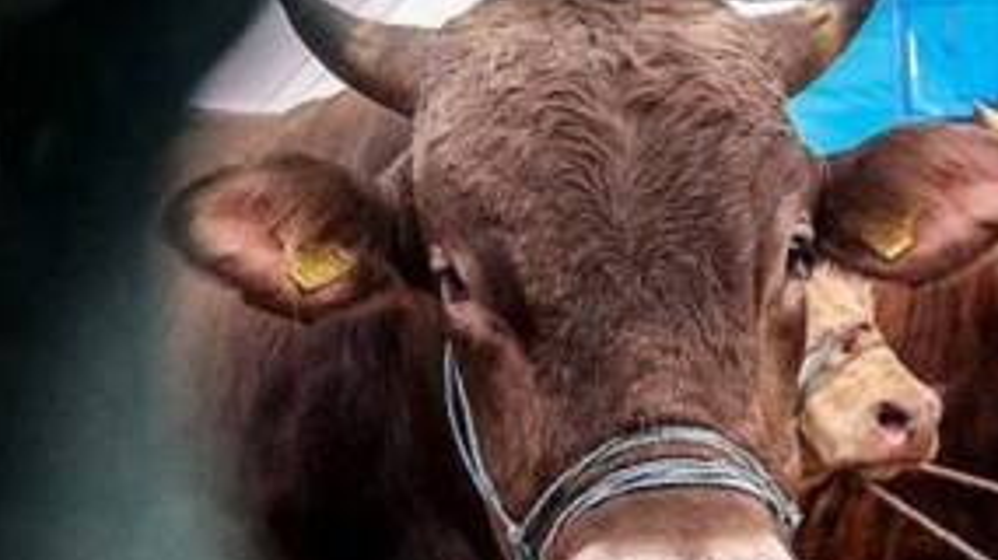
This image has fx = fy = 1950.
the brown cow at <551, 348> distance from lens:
1.529 m.
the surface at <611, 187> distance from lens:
1.550 m.
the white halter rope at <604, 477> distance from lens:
1.489 m.
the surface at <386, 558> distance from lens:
1.835 m.
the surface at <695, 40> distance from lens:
1.536 m.
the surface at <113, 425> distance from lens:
1.565 m.
